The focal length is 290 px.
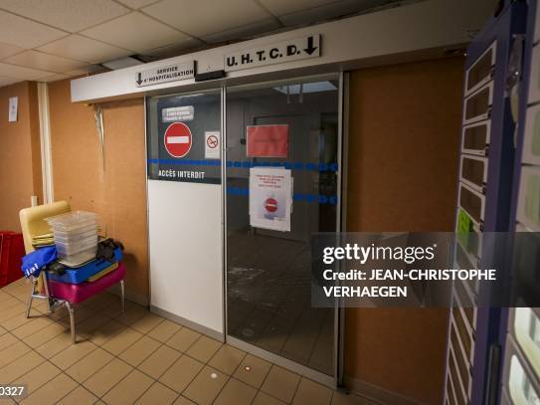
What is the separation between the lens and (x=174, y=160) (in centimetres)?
287

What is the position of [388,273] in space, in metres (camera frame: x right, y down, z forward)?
(0.84, 0.50, 2.14)

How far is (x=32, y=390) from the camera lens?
2107 millimetres

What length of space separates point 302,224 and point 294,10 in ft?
4.90

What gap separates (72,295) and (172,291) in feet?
2.97

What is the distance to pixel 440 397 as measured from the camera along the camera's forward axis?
1.99m

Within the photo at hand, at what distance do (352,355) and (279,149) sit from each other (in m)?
1.66

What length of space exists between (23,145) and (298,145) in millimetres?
3951

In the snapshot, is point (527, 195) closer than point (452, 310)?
Yes

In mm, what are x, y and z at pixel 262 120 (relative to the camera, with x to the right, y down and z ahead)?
(-67, -656, 2368)

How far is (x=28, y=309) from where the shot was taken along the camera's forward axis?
2948 mm

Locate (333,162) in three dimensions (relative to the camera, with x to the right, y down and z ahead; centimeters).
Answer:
(45, -28, 213)

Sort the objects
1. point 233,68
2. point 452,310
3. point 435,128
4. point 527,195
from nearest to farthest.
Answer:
1. point 527,195
2. point 452,310
3. point 435,128
4. point 233,68

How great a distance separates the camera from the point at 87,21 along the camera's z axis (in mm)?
2059

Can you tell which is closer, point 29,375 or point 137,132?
point 29,375

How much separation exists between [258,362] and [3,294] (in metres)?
3.32

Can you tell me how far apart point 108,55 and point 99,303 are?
2691 millimetres

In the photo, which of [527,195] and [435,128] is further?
[435,128]

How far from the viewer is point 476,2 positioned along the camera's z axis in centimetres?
148

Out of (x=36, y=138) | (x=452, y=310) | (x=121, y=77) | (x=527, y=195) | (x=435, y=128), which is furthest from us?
(x=36, y=138)

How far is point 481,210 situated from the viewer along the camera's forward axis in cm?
108

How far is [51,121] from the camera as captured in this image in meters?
3.80

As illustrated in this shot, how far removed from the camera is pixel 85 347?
2.60 m
